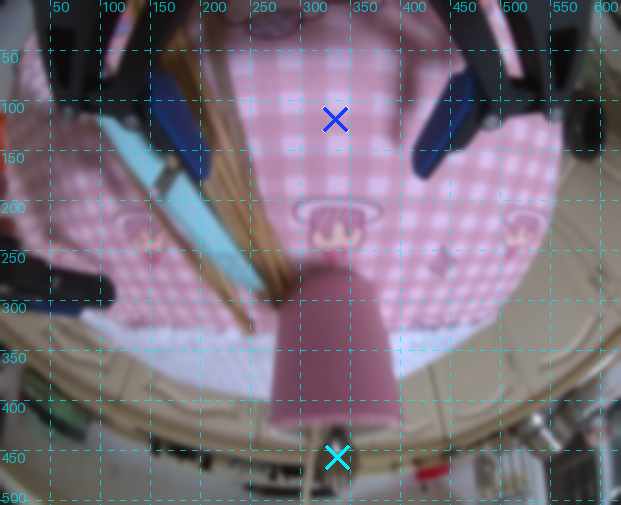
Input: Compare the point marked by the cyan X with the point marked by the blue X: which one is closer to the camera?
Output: Pretty sure it's the point marked by the blue X.
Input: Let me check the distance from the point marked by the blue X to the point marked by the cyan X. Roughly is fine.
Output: 22cm
